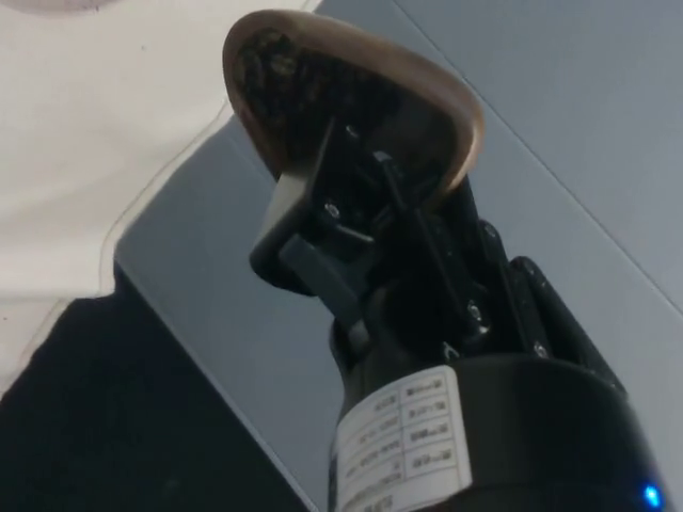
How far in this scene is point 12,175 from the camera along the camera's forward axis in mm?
448

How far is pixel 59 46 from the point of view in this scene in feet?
1.24

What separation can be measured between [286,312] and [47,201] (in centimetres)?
83.5

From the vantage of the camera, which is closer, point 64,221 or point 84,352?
point 64,221

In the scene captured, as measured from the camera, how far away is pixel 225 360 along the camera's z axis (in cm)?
140.7

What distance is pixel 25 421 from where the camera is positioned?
1256 mm

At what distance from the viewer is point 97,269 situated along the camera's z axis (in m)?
0.65

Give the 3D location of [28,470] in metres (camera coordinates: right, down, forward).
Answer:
(-0.592, 0.382, 1.230)

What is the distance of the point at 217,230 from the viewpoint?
133.4cm

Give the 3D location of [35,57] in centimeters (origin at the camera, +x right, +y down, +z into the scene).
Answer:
(-17.4, -11.9, 37.0)

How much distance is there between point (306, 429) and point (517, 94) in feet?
2.58

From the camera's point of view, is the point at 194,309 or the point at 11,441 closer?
the point at 11,441

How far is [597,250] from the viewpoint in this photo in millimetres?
1172

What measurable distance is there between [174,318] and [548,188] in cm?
82.3

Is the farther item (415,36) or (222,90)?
(415,36)

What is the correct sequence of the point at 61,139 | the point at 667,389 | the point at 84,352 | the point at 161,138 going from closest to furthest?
the point at 61,139 → the point at 161,138 → the point at 667,389 → the point at 84,352

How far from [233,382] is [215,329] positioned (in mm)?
124

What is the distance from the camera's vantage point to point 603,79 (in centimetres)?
111.8

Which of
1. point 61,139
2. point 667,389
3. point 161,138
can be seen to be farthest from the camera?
point 667,389

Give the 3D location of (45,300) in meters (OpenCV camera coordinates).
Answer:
(-0.302, 0.033, 0.664)

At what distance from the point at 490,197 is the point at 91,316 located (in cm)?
85.7

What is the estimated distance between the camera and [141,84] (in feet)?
1.52

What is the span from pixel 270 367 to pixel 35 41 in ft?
3.49
